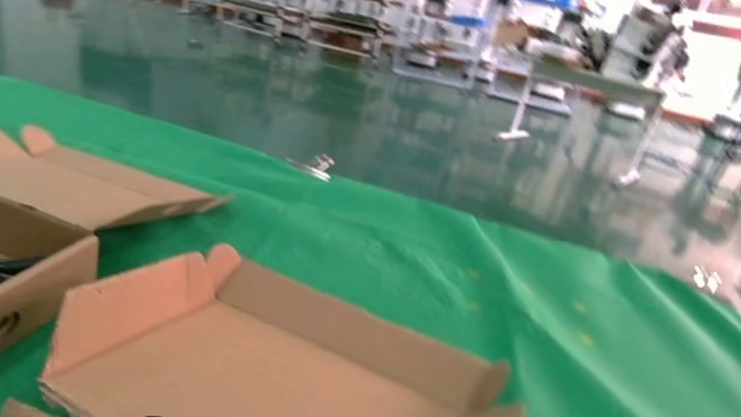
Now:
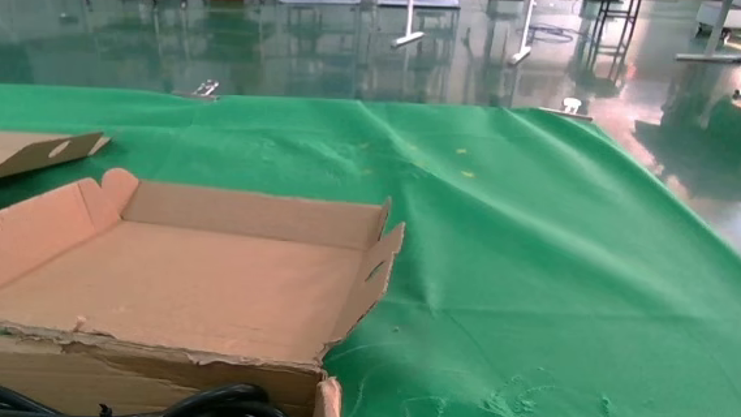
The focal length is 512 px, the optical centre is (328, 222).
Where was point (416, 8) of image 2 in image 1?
[526, 107]
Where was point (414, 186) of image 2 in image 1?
[526, 342]
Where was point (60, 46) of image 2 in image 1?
[183, 67]
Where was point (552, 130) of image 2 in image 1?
[686, 308]
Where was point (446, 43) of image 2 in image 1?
[546, 146]
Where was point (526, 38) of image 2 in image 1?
[636, 162]
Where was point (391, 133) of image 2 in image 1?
[504, 266]
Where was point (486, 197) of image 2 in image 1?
[606, 377]
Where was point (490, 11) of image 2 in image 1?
[600, 125]
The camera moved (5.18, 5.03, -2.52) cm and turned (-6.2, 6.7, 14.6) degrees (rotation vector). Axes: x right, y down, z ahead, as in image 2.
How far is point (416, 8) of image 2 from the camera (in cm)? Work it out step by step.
Same point in image 1: (526, 107)
Lens distortion: small
With the camera's turn undone = (526, 107) rotated by (6.2, -6.7, -14.6) degrees = (424, 13)
Parallax in x = 424 - 416 = 8 px, too small to triangulate
Depth by eye ≈ 425.2 cm
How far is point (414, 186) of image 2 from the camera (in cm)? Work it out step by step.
Same point in image 1: (526, 342)
Lens distortion: small
With the camera's turn undone = (526, 342) rotated by (6.2, -6.7, -14.6) degrees = (474, 239)
Parallax in x = 474 - 414 = 60 px
Pixels from centre = 474 - 328 = 146 px
Depth = (focal length · move right - pixels from centre · move ahead) / parallax = (512 · 5.18 - 146 · (-2.52)) / 60 = (2652.16 - (-367.92)) / 60 = 3020.08 / 60 = 50.3 cm
